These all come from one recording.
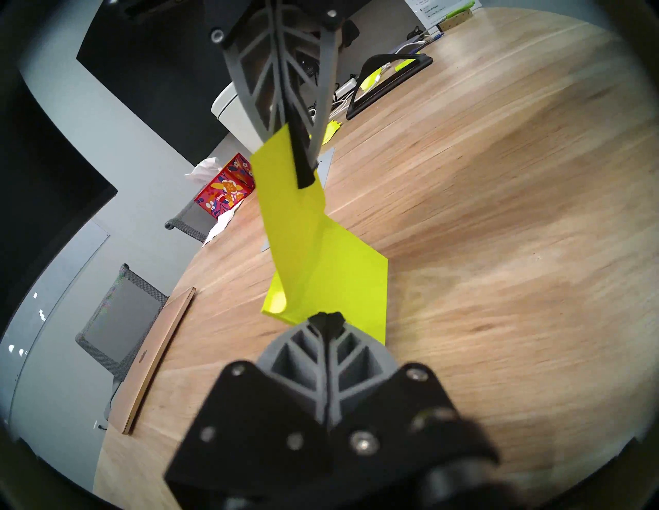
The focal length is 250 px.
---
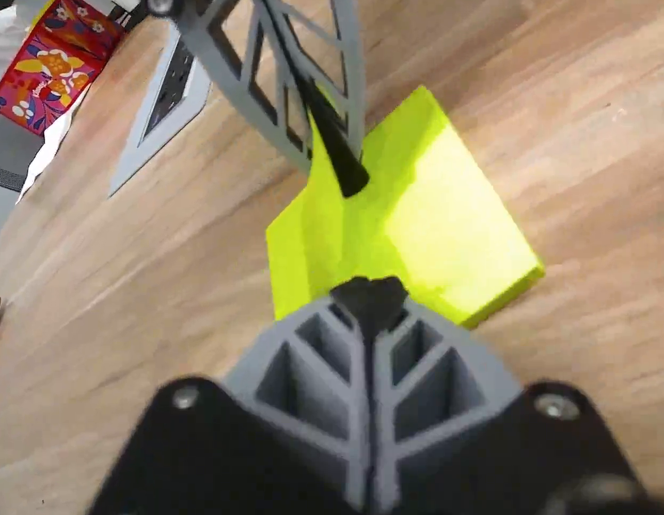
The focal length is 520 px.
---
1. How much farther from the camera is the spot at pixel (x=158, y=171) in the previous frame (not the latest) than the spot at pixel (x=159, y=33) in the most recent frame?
59.5 inches
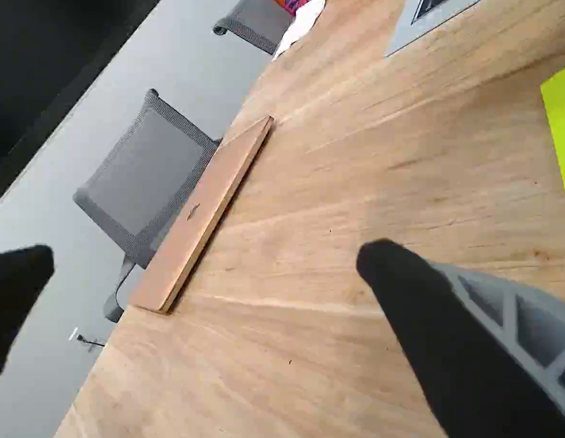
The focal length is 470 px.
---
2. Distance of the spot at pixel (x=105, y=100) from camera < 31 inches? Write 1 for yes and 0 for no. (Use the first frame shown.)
0
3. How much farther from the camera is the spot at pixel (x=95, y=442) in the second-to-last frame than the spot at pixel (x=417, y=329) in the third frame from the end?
3.3 inches
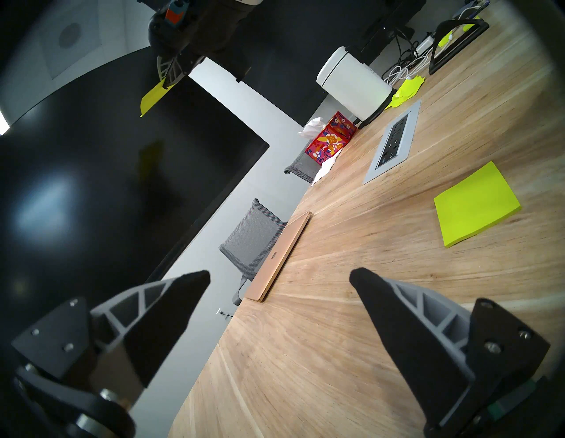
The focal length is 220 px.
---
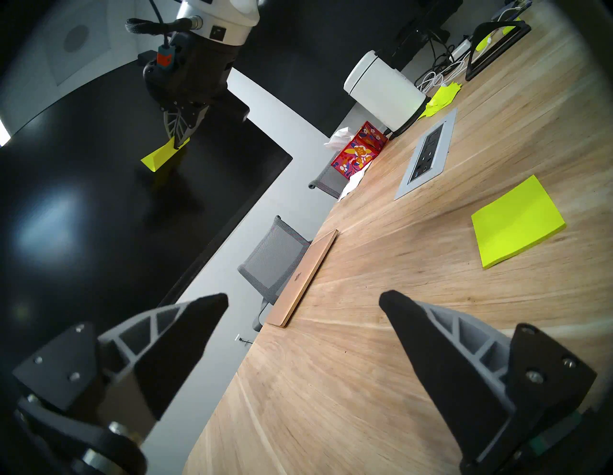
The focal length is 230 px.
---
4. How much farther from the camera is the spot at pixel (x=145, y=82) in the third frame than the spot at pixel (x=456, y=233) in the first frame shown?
87.6 inches
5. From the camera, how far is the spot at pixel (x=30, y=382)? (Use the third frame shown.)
85.6 inches
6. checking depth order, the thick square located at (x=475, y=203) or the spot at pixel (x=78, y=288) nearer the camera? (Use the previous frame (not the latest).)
The thick square located at (x=475, y=203)
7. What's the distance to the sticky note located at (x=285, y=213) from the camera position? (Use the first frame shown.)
4.0 inches
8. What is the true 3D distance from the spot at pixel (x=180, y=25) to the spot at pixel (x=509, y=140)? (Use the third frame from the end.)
96.9 inches
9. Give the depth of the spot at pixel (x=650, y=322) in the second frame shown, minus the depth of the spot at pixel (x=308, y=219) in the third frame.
-12.6 inches
